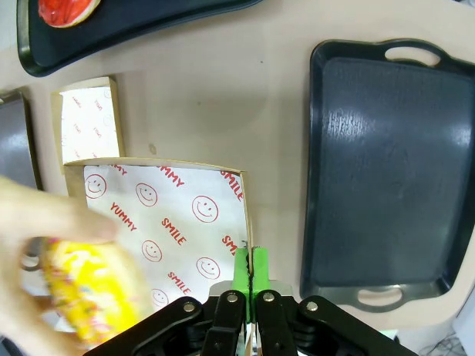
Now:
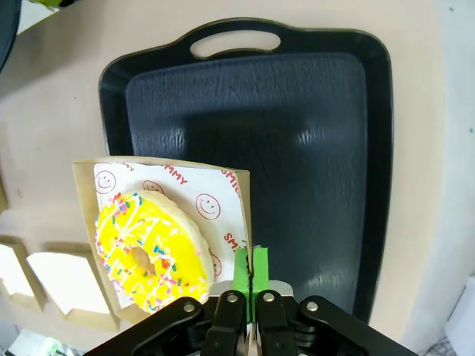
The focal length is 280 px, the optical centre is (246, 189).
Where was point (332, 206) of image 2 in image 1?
[451, 180]
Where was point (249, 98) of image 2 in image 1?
[415, 95]
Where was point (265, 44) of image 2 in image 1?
[429, 61]
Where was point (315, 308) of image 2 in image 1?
on the gripper
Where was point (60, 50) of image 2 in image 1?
[247, 14]
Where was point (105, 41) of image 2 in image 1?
[302, 20]
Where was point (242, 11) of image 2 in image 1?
[413, 33]
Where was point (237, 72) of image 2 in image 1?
[410, 75]
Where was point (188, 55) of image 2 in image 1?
[383, 54]
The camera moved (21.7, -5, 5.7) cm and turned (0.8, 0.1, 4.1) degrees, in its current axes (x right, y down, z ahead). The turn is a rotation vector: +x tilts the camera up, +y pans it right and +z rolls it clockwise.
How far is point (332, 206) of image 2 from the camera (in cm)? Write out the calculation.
Match in image 1: (451, 180)
Lens distortion: too large to triangulate
Estimated depth ≈ 29.0 cm
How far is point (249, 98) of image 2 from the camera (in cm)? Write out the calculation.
Match in image 1: (415, 95)
Lens distortion: too large to triangulate
Estimated depth ≈ 26.3 cm
